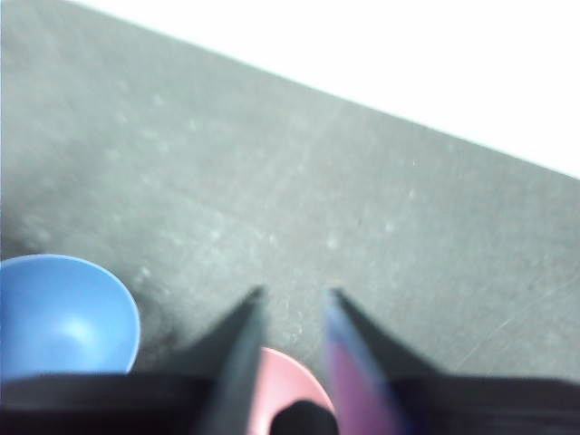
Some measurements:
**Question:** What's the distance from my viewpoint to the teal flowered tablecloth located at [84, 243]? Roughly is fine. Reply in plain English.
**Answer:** This photo doesn't show any teal flowered tablecloth.

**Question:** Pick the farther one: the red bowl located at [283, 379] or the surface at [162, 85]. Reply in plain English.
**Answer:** The farther one is the surface at [162, 85].

